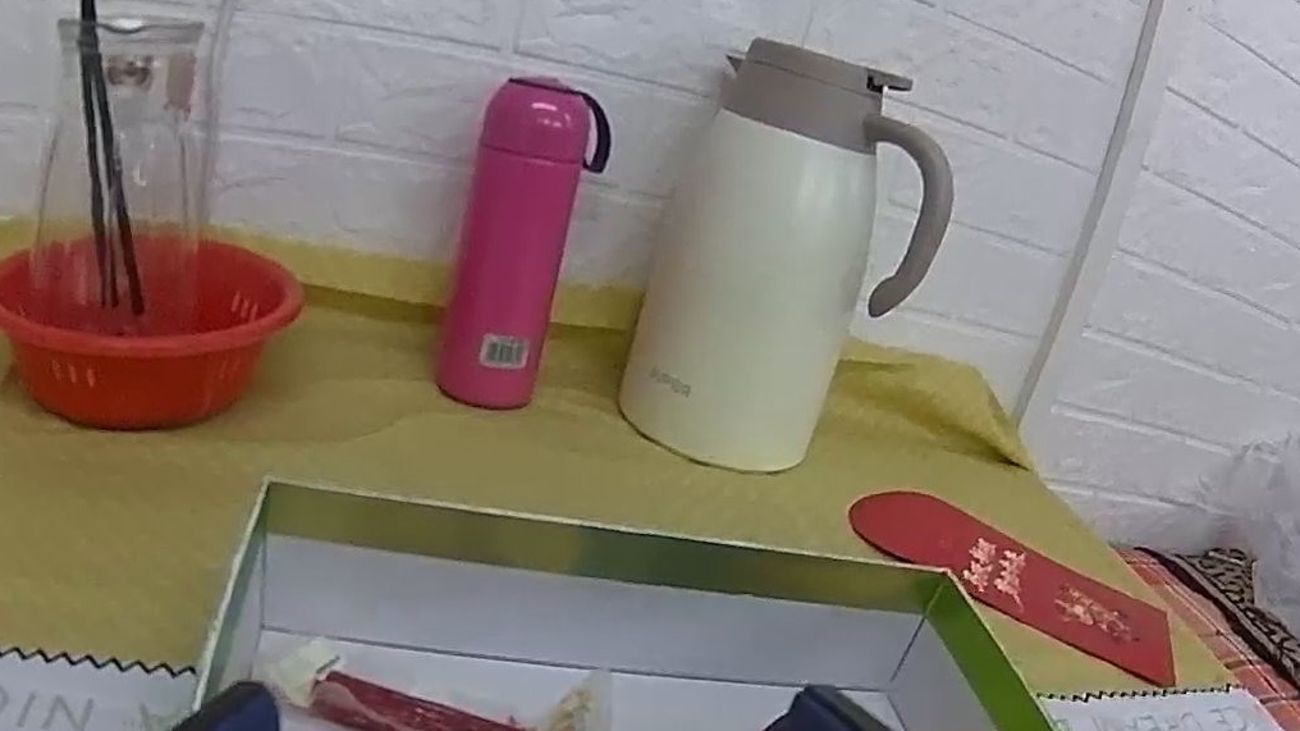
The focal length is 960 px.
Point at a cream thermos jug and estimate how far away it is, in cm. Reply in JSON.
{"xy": [756, 282], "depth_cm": 54.1}
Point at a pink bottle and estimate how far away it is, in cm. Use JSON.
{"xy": [529, 160], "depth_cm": 52.5}
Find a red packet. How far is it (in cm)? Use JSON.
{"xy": [1090, 617], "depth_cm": 50.5}
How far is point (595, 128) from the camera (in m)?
0.572
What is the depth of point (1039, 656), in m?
0.459
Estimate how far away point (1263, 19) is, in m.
0.602
